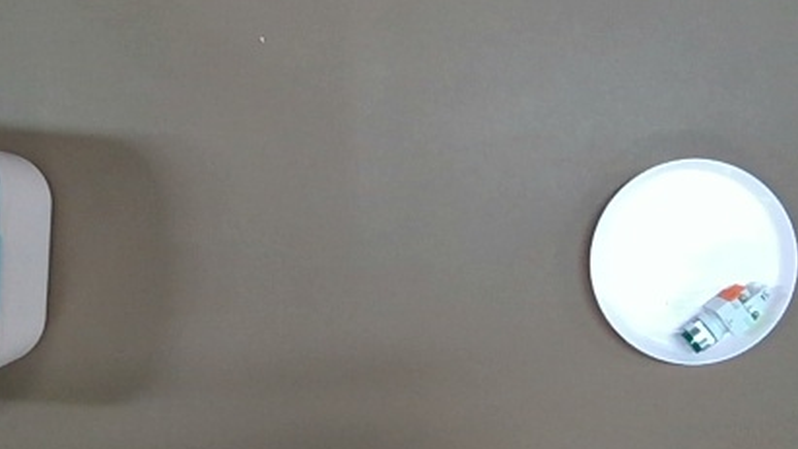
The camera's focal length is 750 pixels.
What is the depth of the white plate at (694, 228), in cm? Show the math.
Physical size ≈ 18.4 cm
Opposite edges: (591, 262), (797, 262)
Apparent size = 797 − 591 = 206 px
Distance = focal length × physical size ÷ apparent size = 750 × 18.4 ÷ 206 = 67.0 cm
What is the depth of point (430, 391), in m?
0.71
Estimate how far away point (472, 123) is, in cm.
69.4
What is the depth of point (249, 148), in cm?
70.4
